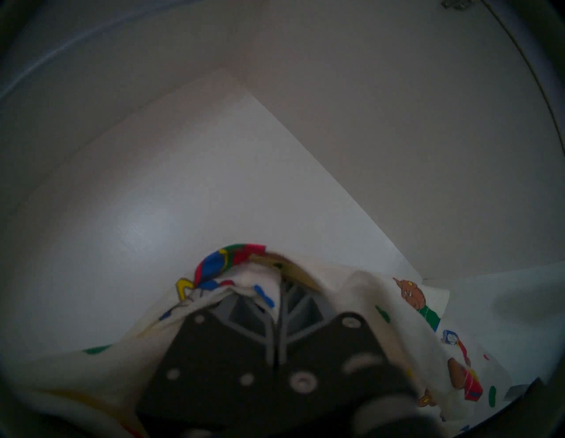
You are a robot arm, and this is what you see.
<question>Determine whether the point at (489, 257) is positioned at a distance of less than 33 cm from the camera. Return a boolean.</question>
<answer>False</answer>
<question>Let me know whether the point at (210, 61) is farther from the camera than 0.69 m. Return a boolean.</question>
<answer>False</answer>
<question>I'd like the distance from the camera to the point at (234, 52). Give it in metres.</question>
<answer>Approximately 0.506 m.</answer>
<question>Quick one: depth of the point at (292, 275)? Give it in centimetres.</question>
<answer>About 10.9 cm from the camera.</answer>
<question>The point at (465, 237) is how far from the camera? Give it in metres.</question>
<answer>Approximately 0.500 m.</answer>
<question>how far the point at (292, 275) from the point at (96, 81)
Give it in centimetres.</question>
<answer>Somewhere around 41.3 cm.</answer>
